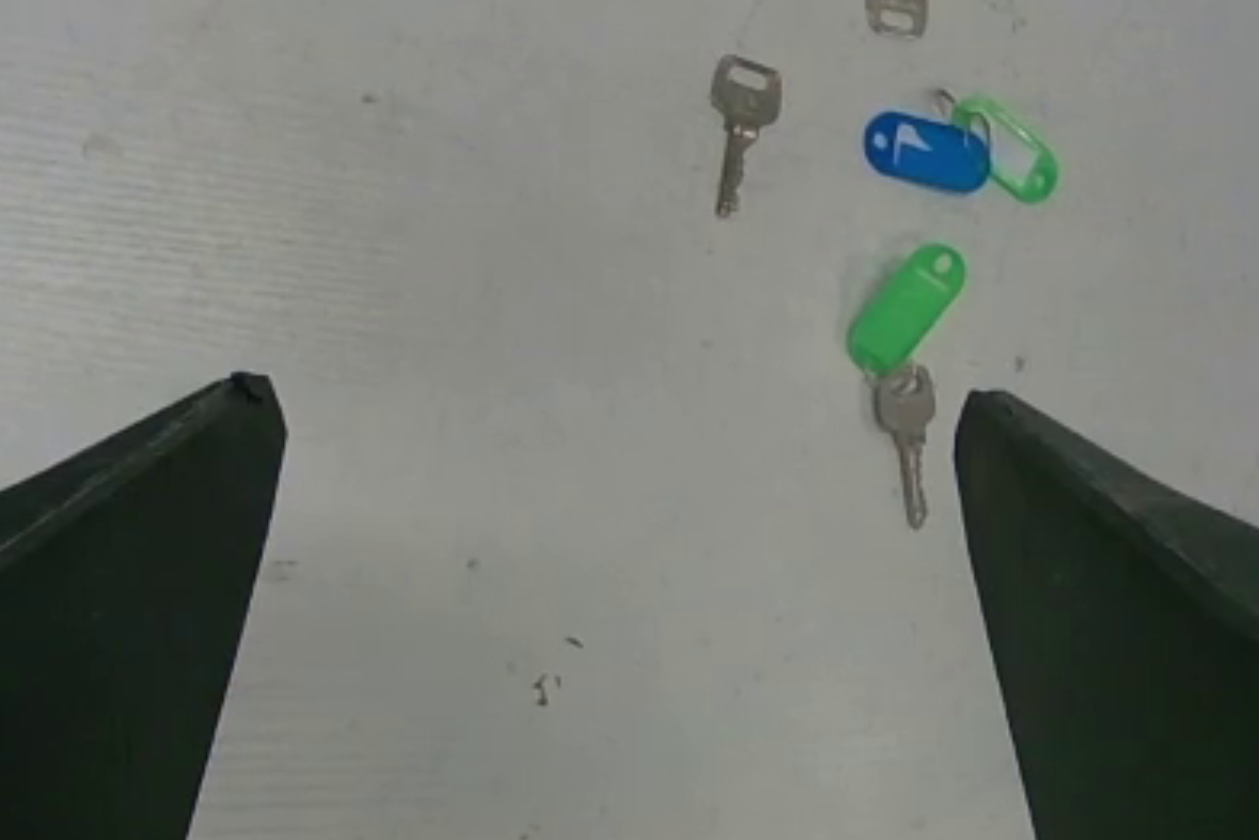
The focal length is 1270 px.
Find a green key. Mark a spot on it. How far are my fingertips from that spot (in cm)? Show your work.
Where the fingertips would meet: pixel (611, 413), depth ≈ 14.9 cm
Green key: pixel (905, 309), depth ≈ 41.0 cm
Ahead = object depth − fingertip depth = 41.0 − 14.9 = 26.1 cm
Right of the fingertips ≈ 8.7 cm
Down from the fingertips ≈ -0.4 cm
Straight-line distance = √(ahead² + right² + down²) = √(26.1² + 8.7² + (-0.4)²) = 27.5 cm
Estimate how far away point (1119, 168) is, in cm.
47.3
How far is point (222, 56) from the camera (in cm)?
34.0
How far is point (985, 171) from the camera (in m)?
0.438
